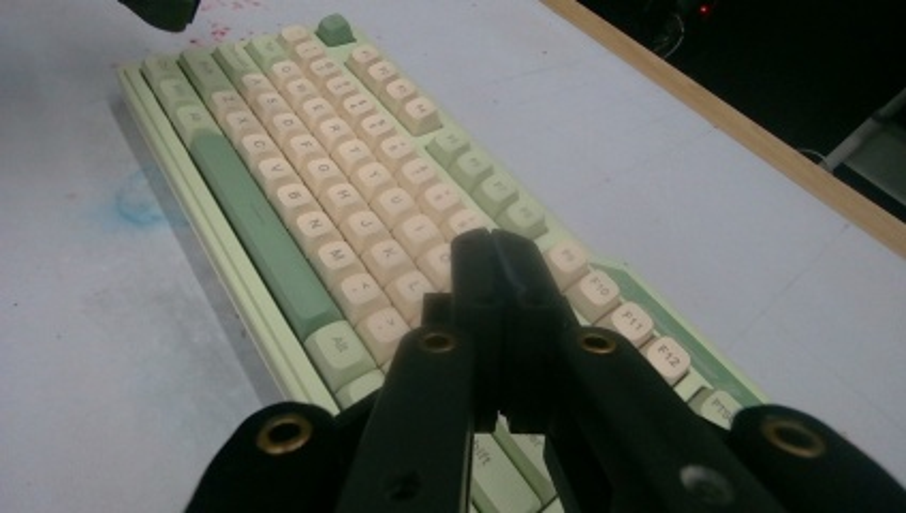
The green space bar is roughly 1.6 centimeters across.
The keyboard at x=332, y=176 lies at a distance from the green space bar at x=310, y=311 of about 7.1 centimeters.
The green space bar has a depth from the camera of 17.2 centimeters.
